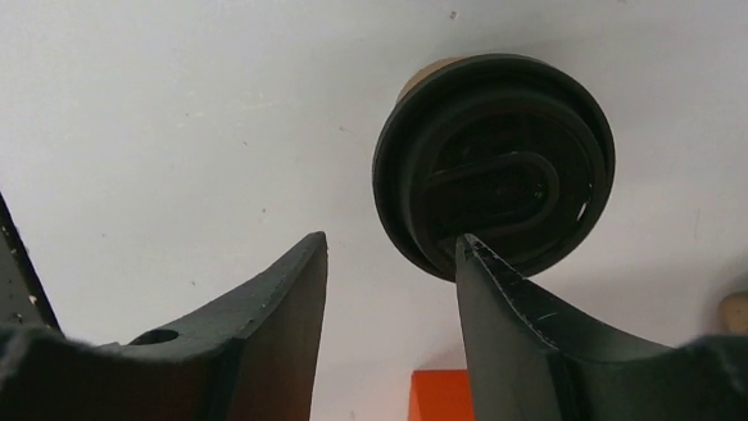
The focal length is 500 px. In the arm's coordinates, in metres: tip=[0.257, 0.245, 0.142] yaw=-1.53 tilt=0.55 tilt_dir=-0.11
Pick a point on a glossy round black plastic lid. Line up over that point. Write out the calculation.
Glossy round black plastic lid: at (495, 150)
Spot straight below the gripper: (382, 202)
Offset right in the image ≈ 0.038 m
Offset up in the image ≈ 0.019 m
Image right, in the arm's axes = (cos(yaw), sin(yaw)) = (cos(-1.53), sin(-1.53)) = (0.041, -0.999)
Image up, in the arm's axes = (-sin(yaw), cos(yaw)) = (0.999, 0.041)
Move = offset right · image right + offset up · image up = 0.038 · (0.041, -0.999) + 0.019 · (0.999, 0.041) = (0.021, -0.037) m
Goal = tip + move = (0.257, 0.245) + (0.021, -0.037) = (0.278, 0.208) m
Distance to move = √(0.021² + (-0.037)²) = 0.043 m
Already lined up (within 0.02 m)? 0.043 ≥ 0.02, so no
